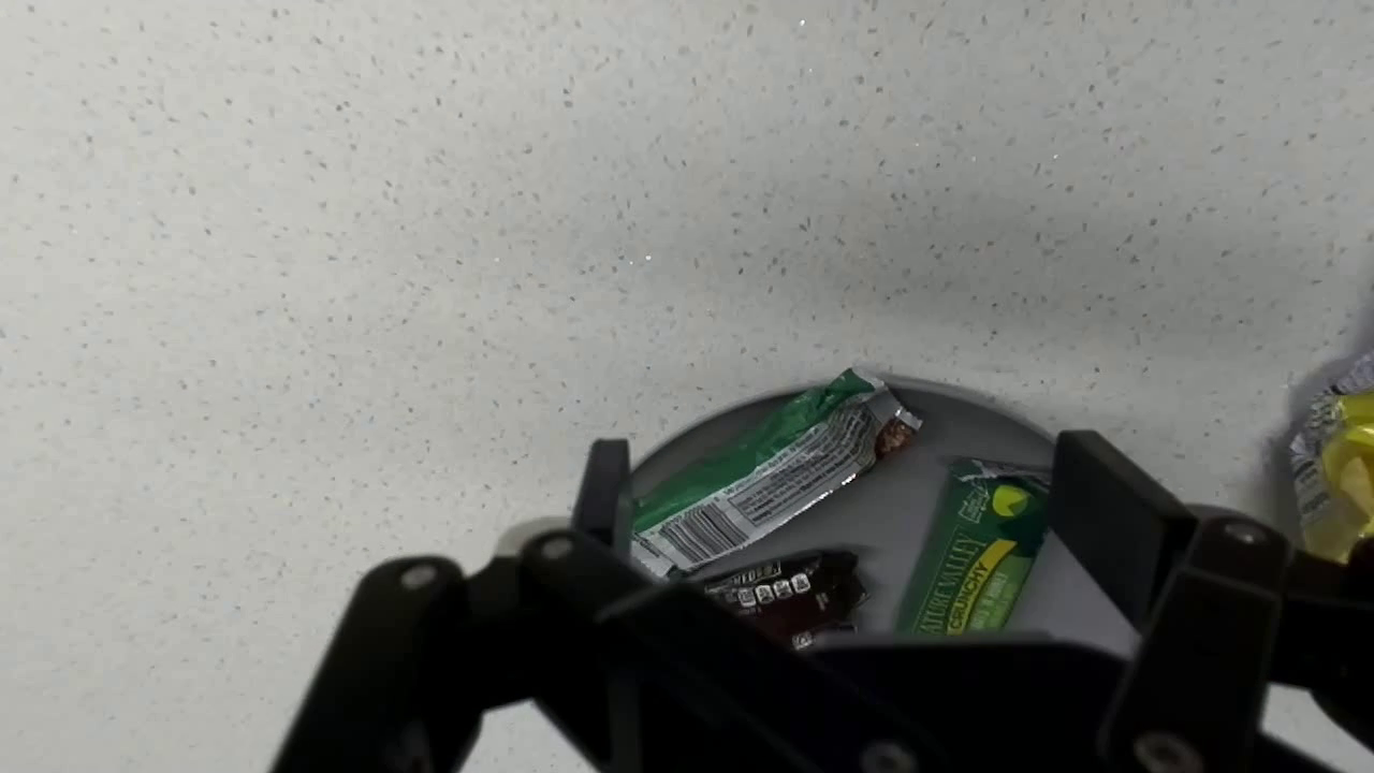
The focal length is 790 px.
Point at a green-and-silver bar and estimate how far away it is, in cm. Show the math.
Location: (768, 473)
Edges: (744, 435), (795, 517)
Size in pixels = sqrt((795 - 744)**2 + (517 - 435)**2) = 97 px
Real size ~ 4.1 cm
Distance = focal length * real size / size in pixels = 790 * 4.1 / 97 = 33.4 cm
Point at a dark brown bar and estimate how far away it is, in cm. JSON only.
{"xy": [789, 597], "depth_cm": 35.6}
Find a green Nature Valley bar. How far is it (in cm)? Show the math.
Location: (973, 557)
Edges: (927, 537), (1030, 573)
Size in pixels = sqrt((1030 - 927)**2 + (573 - 537)**2) = 109 px
Real size ~ 4.4 cm
Distance = focal length * real size / size in pixels = 790 * 4.4 / 109 = 31.9 cm
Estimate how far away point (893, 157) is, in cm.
28.8
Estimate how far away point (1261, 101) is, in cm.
27.2
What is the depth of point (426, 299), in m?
0.324
